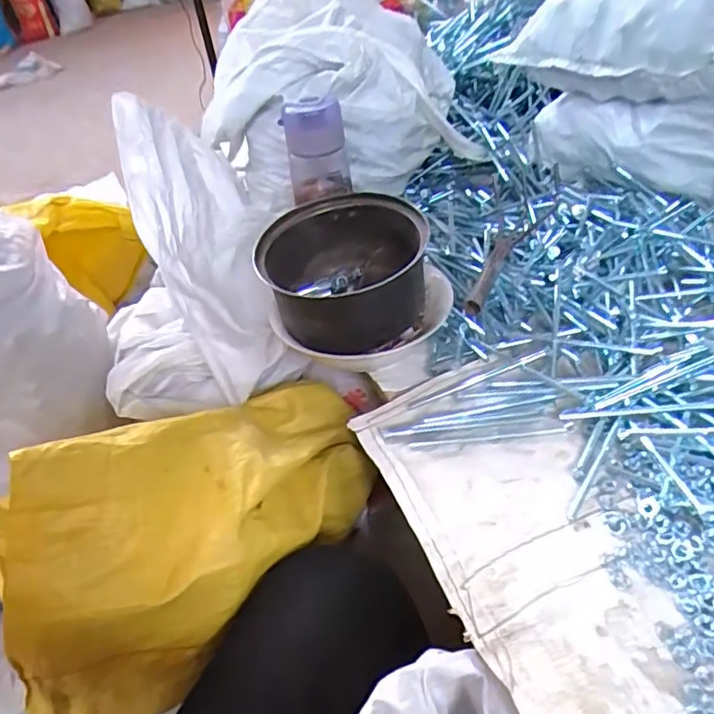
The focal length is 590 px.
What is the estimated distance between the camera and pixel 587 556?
436 mm

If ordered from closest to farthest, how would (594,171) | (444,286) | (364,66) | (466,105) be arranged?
(444,286)
(364,66)
(594,171)
(466,105)

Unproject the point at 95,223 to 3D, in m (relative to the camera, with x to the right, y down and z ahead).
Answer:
(-0.386, -0.197, 0.869)

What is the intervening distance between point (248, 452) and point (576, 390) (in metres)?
0.32

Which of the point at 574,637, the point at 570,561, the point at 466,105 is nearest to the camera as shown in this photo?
the point at 574,637

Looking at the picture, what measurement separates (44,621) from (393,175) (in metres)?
0.68

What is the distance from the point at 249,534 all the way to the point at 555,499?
257 millimetres

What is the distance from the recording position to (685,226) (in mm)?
731

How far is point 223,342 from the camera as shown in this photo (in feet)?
2.10

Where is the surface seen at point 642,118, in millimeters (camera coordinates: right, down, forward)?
(379, -317, 783)

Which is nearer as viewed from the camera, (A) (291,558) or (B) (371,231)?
(A) (291,558)

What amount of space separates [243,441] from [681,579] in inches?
14.86

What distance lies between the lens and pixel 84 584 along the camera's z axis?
0.45 meters

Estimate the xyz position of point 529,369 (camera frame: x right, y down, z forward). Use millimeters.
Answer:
(171, 12, 584)

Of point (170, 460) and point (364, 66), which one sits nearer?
point (170, 460)

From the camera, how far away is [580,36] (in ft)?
2.69

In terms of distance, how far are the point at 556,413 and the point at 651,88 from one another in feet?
1.50

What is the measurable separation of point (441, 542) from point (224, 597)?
196mm

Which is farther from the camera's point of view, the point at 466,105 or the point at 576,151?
the point at 466,105

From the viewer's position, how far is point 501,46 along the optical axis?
1.11m

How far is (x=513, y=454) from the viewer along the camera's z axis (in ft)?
1.69

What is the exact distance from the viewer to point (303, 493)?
21.84 inches

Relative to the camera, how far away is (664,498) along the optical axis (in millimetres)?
461
